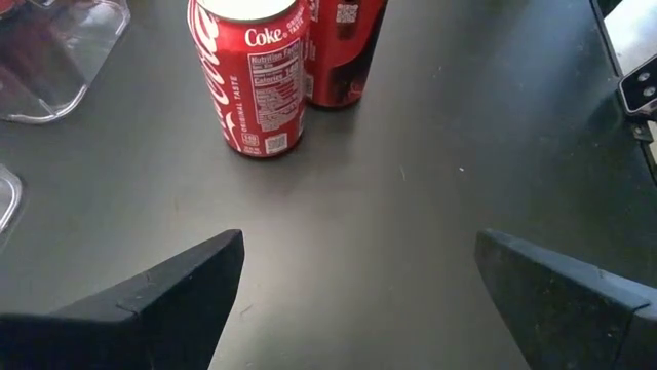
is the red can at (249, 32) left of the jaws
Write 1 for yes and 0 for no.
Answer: 1
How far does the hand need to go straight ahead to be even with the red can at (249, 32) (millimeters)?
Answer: Close to 80 mm.
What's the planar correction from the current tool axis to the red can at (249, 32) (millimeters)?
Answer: Go 50 mm left and 72 mm up.
